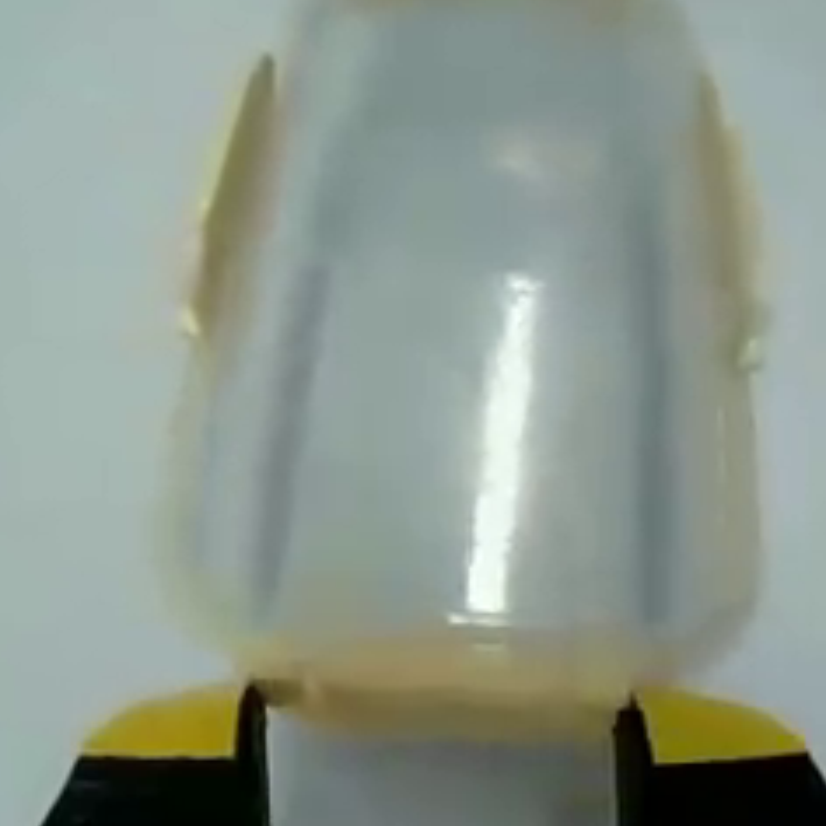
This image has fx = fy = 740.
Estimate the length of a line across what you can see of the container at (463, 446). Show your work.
True span ≈ 17.4 cm
Opposite edges: (190, 323), (753, 346)
Span in pixels = sqrt((753 - 190)^2 + (346 - 323)^2) = 563 px
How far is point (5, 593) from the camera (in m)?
0.191
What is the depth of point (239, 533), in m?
0.197
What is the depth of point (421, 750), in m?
0.168
